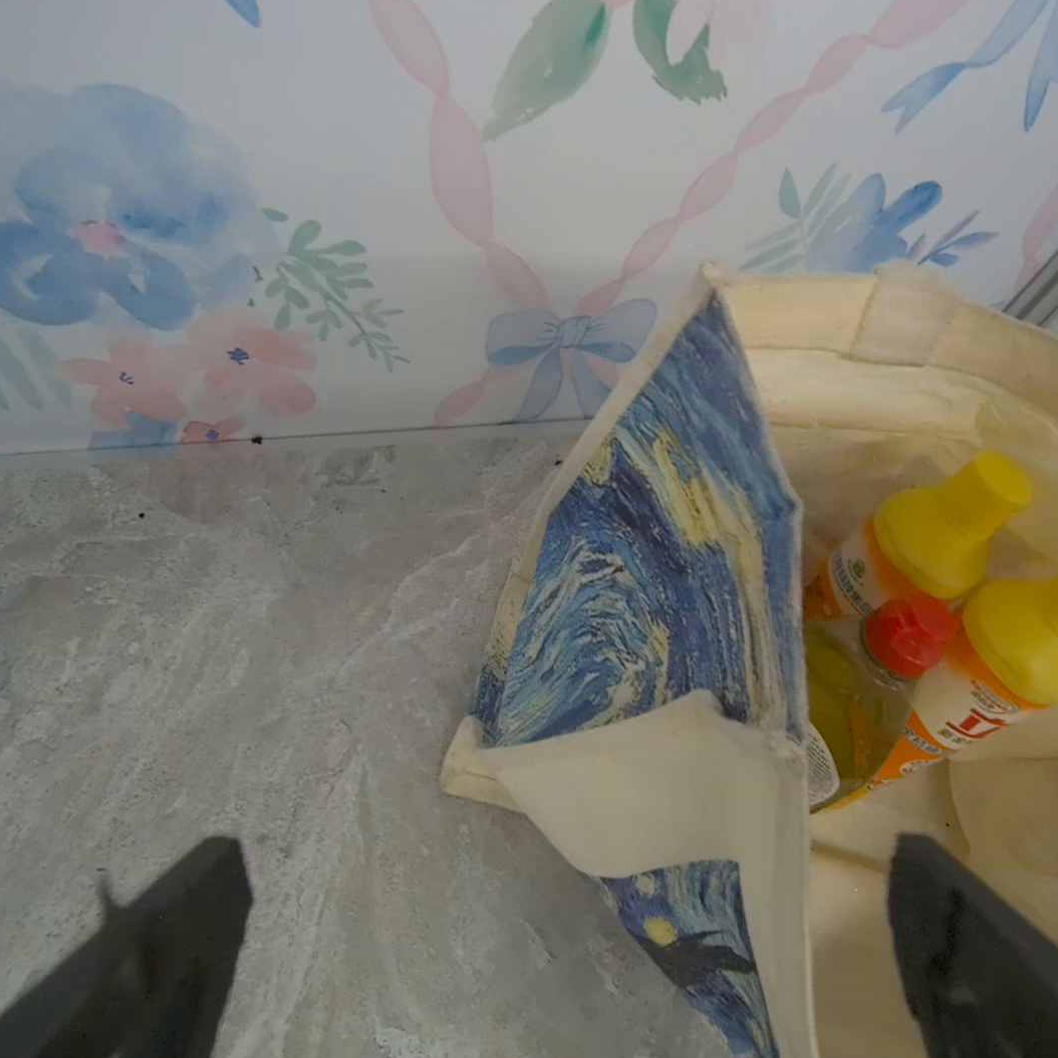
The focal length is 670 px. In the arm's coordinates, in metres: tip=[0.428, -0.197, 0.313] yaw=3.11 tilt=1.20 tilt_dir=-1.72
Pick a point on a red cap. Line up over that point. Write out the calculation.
Red cap: pixel (908, 629)
Where the gripper would land: (390, 1033)
Gap right in the image ~ 0.174 m
Gap up in the image ~ 0.115 m
Image right, in the arm's axes = (cos(yaw), sin(yaw)) = (cos(3.11), sin(3.11)) = (-1.000, 0.032)
Image up, in the arm's axes = (-sin(yaw), cos(yaw)) = (-0.032, -1.000)
Move = gap right * image right + gap up * image up = 0.174 * (-1.000, 0.032) + 0.115 * (-0.032, -1.000) = (-0.178, -0.109) m
Target = tip + move = (0.428, -0.197) + (-0.178, -0.109) = (0.250, -0.306) m
Length of the move = sqrt((-0.178)**2 + (-0.109)**2) = 0.209 m
Lined up before the move (within 0.02 m)? 0.209 >= 0.02, so no
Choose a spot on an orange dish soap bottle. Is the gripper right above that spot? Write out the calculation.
Orange dish soap bottle: pixel (1016, 663)
Where the gripper would land: (390, 1033)
Gap right in the image ~ 0.230 m
Gap up in the image ~ 0.109 m
Image right, in the arm's axes = (cos(yaw), sin(yaw)) = (cos(3.11), sin(3.11)) = (-1.000, 0.032)
Image up, in the arm's axes = (-sin(yaw), cos(yaw)) = (-0.032, -1.000)
Move = gap right * image right + gap up * image up = 0.230 * (-1.000, 0.032) + 0.109 * (-0.032, -1.000) = (-0.233, -0.102) m
Target = tip + move = (0.428, -0.197) + (-0.233, -0.102) = (0.195, -0.299) m
Length of the move = sqrt((-0.233)**2 + (-0.102)**2) = 0.254 m
Lined up (within 0.02 m)? 0.254 >= 0.02, so no
